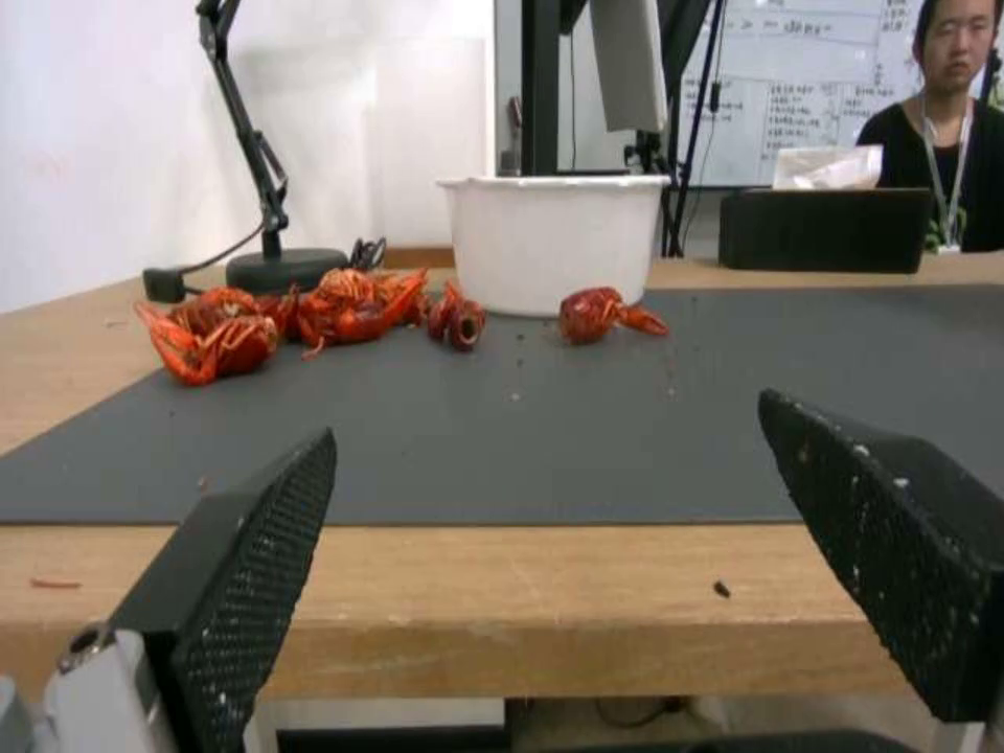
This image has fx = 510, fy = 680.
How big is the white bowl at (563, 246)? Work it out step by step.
True span ≈ 18.2 cm
Edge pixels: (454, 248), (652, 245)
Span in the image = √((652 - 454)² + (248 - 245)²) = 198 px
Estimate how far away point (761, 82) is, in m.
2.333
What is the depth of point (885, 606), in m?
0.081
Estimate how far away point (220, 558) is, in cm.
7.9
